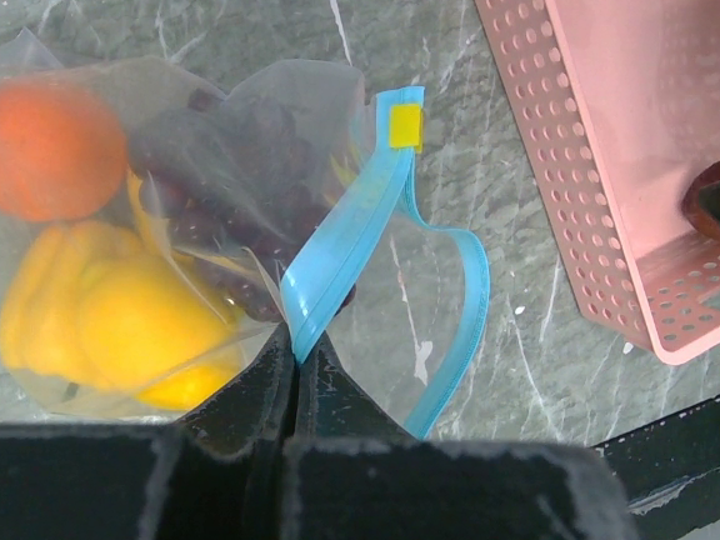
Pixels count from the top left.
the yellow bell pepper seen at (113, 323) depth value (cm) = 23.3
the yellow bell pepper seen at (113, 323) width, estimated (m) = 0.067
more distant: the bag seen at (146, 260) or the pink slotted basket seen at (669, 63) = pink slotted basket
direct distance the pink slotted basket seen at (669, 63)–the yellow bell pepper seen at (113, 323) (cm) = 42.1
